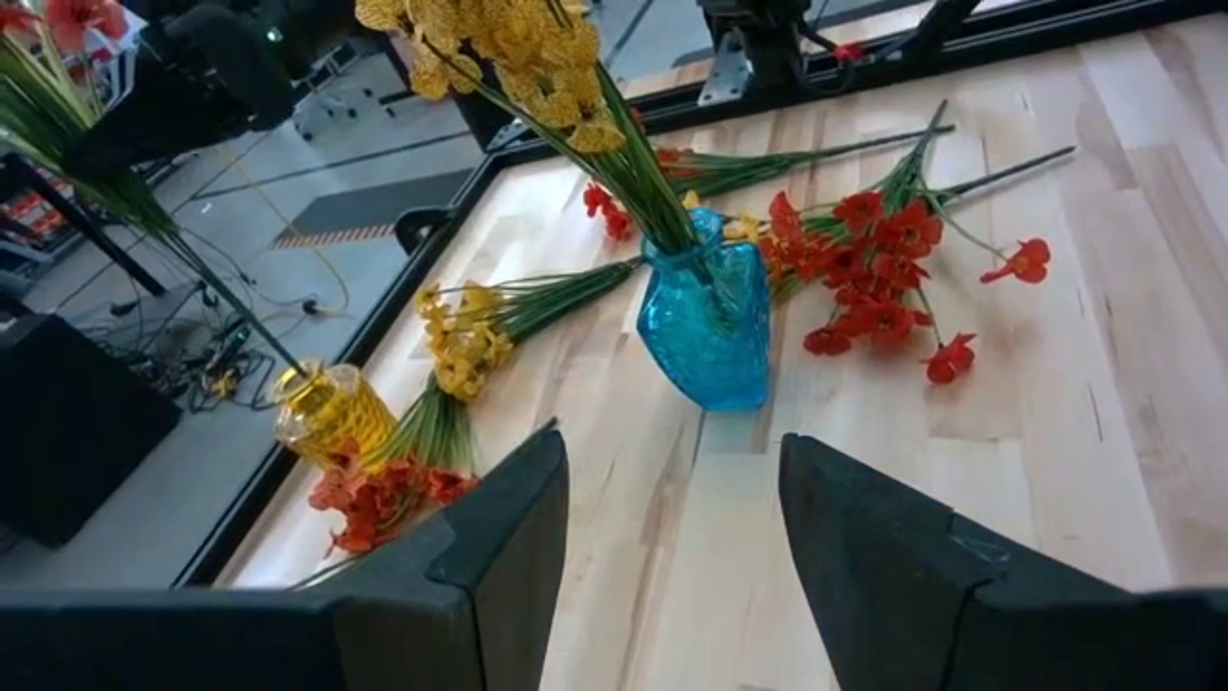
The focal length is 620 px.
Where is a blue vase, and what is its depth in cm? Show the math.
Pixel: (705, 309)
Endpoints: (642, 308), (770, 311)
Apparent size = √((770 - 642)² + (311 - 308)²) = 128 px
Actual size ≈ 7.7 cm
Distance = focal length · actual size / apparent size = 620 · 7.7 / 128 = 37.3 cm
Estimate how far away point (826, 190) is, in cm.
53.3
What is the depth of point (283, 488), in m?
0.520
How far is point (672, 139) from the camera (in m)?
0.707
